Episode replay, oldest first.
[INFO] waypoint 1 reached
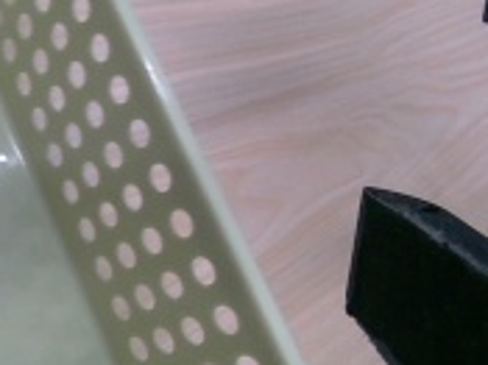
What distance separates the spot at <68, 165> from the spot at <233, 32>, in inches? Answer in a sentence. They're about 6.4 in apart.
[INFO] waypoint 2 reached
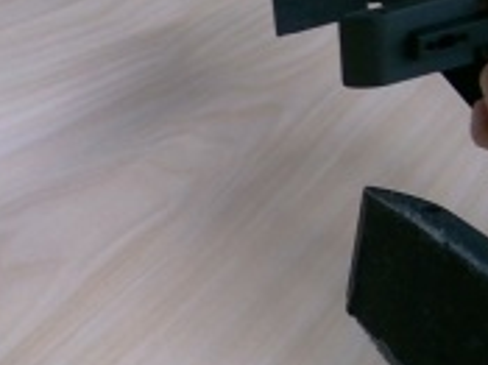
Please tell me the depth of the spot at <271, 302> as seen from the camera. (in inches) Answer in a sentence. I'd say 12.4 in.
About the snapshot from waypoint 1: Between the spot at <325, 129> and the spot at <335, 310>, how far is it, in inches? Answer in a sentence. My estimate is 4.1 in.
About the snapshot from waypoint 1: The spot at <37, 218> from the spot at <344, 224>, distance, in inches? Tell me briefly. Estimated: 6.7 in.
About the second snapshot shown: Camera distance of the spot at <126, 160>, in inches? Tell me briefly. Maybe 11.8 in.
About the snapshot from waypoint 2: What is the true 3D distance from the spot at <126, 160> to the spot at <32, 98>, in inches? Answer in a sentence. It comes to 2.2 in.
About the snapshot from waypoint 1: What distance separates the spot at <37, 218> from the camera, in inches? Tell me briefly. Roughly 8.6 in.
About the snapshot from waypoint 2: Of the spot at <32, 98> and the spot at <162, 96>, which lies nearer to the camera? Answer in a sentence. The spot at <32, 98> is the nearer one.
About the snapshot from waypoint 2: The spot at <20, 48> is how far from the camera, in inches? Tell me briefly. Looks like 11.4 in.
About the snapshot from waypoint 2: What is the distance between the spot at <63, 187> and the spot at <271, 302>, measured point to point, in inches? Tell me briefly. About 4.8 in apart.
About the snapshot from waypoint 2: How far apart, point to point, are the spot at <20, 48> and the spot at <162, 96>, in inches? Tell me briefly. roughly 3.3 in
